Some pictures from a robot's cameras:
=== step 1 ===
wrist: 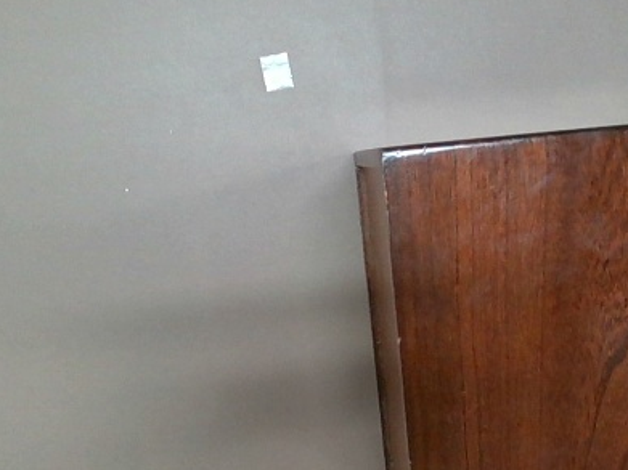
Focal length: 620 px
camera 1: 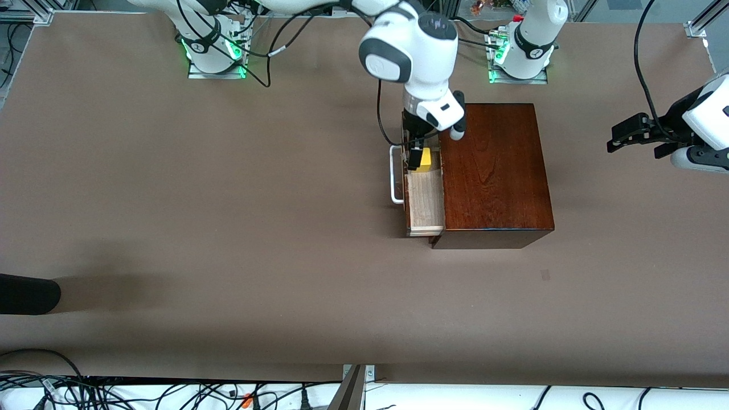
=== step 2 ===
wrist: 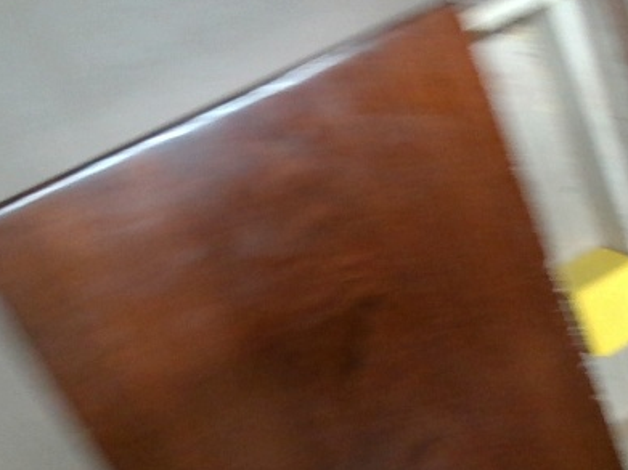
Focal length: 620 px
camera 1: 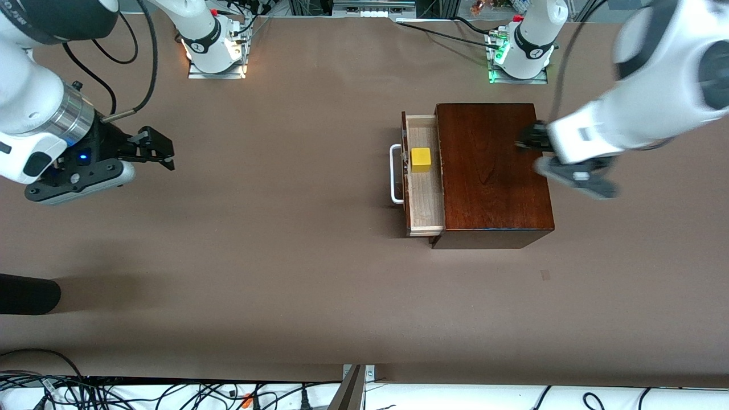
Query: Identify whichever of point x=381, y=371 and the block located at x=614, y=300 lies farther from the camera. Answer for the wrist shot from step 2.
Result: block located at x=614, y=300
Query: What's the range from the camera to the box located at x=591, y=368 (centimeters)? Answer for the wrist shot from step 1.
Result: 36.9
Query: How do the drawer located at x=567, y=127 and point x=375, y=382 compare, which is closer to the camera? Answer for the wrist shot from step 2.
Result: point x=375, y=382
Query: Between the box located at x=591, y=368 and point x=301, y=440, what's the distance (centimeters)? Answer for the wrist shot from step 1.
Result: 30.9
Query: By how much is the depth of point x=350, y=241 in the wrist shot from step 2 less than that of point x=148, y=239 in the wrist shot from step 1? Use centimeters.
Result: 26.2
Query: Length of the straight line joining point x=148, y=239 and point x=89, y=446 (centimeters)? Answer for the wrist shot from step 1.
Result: 20.6
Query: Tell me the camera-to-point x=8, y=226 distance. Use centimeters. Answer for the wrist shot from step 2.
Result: 28.5
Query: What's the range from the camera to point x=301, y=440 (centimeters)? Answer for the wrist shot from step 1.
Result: 58.9
